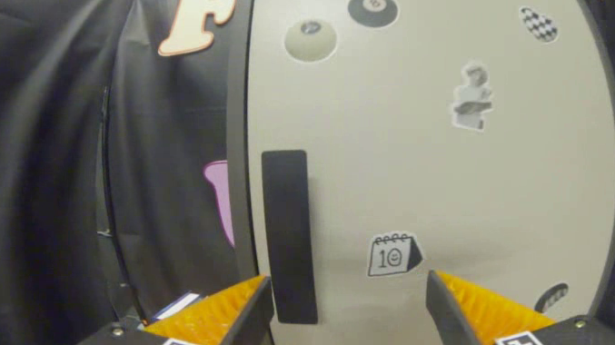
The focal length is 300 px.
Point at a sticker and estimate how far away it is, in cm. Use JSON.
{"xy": [394, 251], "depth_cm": 21.2}
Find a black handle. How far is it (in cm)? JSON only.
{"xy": [285, 162], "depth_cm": 18.4}
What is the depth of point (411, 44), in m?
0.212
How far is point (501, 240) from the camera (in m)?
0.214
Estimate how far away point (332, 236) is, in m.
0.211
